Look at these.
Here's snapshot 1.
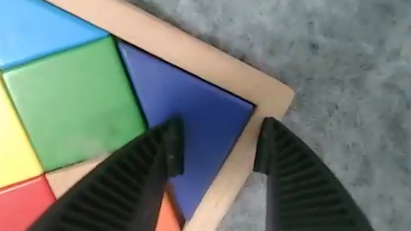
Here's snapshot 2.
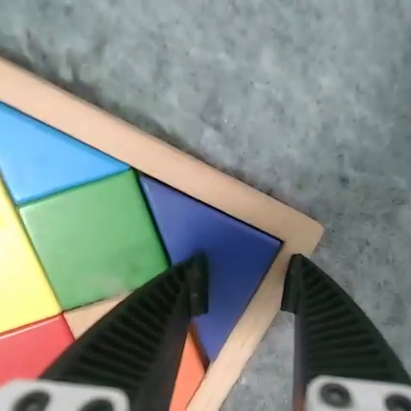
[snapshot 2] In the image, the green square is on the left.
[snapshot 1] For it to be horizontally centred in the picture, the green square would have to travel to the right.
